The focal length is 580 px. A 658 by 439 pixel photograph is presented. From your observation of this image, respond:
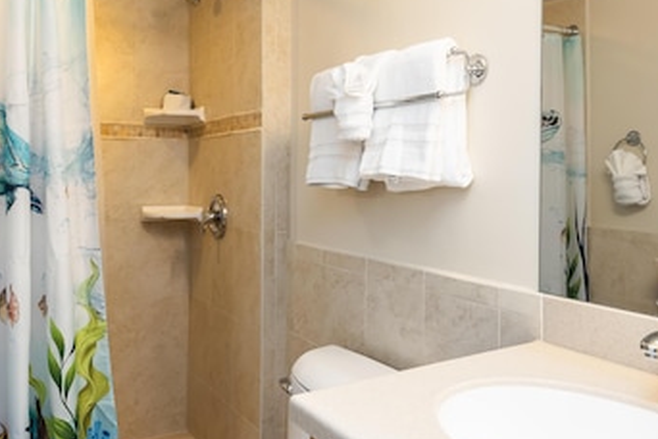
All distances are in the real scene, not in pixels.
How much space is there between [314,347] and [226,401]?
2.32ft

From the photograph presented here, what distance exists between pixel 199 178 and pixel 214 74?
501 mm

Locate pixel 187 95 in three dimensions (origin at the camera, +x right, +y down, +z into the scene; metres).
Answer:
(-0.68, -0.60, 2.79)

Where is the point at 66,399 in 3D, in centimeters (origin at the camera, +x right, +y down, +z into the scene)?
(-72, 49, 168)

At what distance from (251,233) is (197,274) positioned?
71cm

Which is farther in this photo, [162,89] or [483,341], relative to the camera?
[162,89]

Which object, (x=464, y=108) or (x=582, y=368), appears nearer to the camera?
(x=582, y=368)

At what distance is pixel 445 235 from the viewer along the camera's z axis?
57.0 inches

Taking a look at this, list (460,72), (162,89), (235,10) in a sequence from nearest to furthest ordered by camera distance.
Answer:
(460,72) < (235,10) < (162,89)

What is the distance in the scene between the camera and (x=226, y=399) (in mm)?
2511

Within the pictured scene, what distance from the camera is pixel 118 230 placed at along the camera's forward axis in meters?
2.74

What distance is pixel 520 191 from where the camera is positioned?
49.1 inches

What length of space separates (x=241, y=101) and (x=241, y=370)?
41.2 inches

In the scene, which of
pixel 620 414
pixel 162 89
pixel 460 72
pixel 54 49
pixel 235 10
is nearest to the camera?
pixel 620 414

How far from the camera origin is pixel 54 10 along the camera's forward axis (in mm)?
1616

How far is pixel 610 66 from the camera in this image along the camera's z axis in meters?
1.13

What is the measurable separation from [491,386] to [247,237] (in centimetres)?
140

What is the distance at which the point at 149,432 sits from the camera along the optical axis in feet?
9.46

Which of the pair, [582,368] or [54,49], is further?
[54,49]

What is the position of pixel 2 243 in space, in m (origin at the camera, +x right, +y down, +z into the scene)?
(-0.87, 0.06, 1.61)

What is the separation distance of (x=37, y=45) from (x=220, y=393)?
158 centimetres

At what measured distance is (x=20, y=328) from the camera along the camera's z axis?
1.60 metres

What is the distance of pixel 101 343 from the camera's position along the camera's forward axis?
1737 mm
